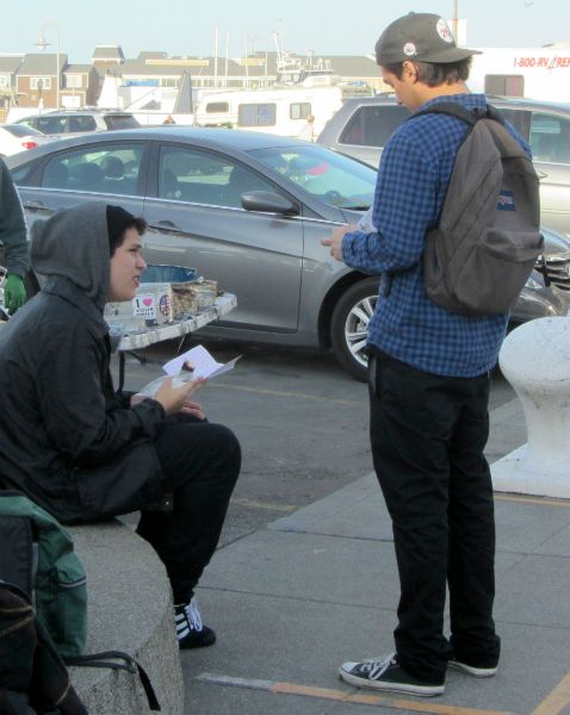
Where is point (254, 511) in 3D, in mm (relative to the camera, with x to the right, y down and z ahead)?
(-137, 693, 6082)

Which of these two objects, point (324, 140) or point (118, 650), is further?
point (324, 140)

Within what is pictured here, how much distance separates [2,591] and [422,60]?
6.44ft

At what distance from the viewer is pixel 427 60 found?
3770mm

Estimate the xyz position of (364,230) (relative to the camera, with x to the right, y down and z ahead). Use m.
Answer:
(0.23, -0.37, 3.93)

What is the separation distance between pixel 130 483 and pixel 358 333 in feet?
16.2

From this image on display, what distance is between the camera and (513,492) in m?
6.23

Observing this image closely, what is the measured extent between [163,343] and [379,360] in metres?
6.59

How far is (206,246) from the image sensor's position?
9.29 metres

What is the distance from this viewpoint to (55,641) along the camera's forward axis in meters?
3.22

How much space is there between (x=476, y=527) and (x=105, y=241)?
4.59ft

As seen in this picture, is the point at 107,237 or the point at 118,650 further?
the point at 107,237

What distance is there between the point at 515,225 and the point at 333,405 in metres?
4.60

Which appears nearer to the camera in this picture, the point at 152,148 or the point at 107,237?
the point at 107,237

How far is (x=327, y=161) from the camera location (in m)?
9.76

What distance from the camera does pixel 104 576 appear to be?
151 inches

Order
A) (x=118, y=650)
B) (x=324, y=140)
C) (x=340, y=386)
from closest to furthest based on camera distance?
(x=118, y=650), (x=340, y=386), (x=324, y=140)

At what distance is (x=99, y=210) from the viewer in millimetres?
4117

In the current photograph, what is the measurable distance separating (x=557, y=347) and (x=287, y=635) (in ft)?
7.58

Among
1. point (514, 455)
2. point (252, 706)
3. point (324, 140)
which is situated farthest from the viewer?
point (324, 140)

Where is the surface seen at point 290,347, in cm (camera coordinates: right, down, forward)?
(4, -8, 1004)

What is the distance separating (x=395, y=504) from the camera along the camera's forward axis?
12.8 feet

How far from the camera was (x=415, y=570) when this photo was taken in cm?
389
